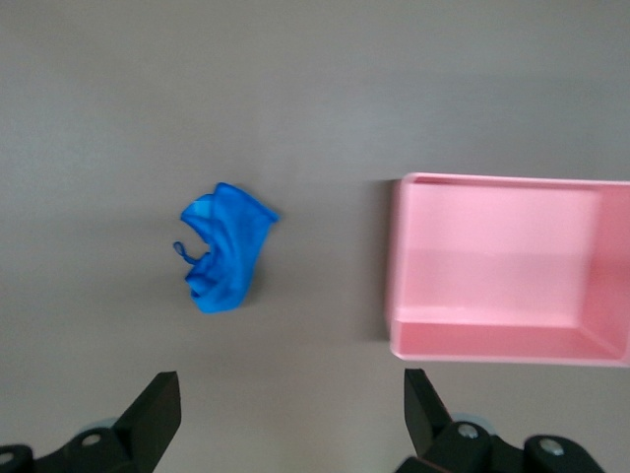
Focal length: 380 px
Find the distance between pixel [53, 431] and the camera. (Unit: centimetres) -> It's 62.9 cm away.
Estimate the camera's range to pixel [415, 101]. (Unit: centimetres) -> It's about 53.8 cm away.
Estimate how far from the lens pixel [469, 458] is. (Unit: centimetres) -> Somewhere near 9.3 cm.
